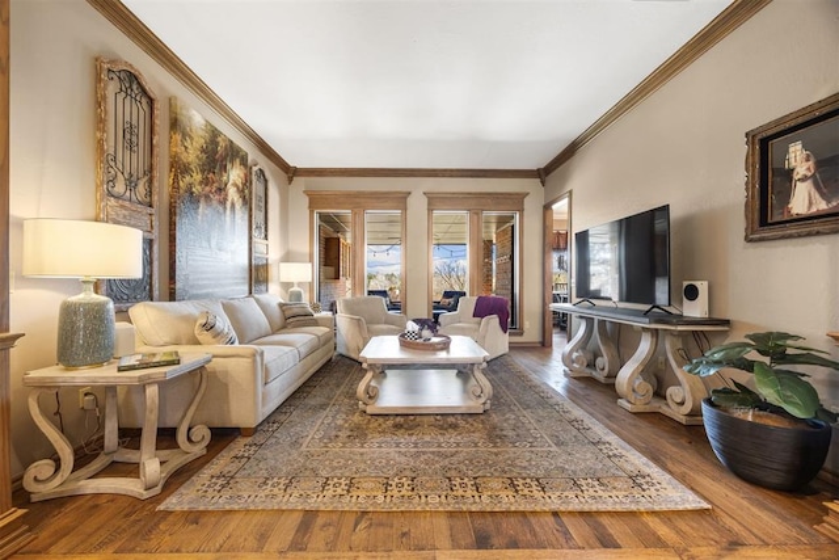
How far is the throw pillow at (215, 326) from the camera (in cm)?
245.1
